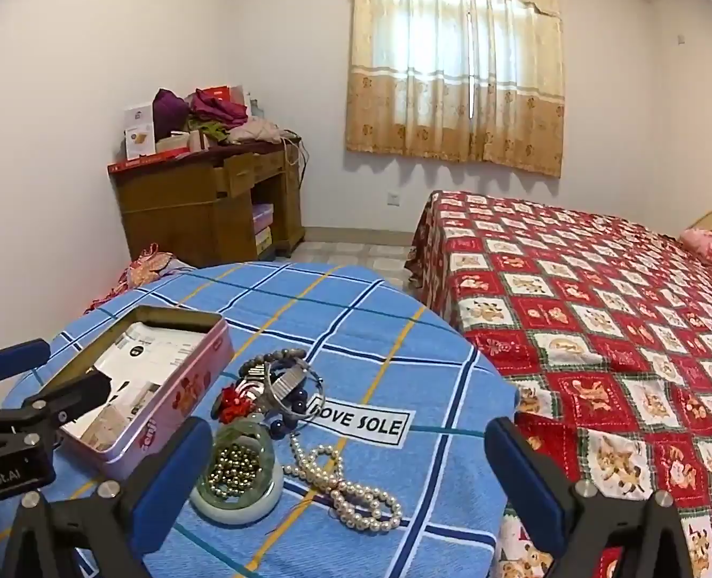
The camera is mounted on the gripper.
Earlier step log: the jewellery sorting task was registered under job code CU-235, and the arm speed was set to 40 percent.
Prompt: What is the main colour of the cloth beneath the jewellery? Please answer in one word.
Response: Blue

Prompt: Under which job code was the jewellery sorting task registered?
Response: Job code CU-235

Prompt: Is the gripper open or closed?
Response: The gripper is open.

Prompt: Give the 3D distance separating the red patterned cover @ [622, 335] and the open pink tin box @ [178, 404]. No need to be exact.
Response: 57 cm

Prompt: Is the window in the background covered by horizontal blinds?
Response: No, the window is covered by patterned fabric curtains.

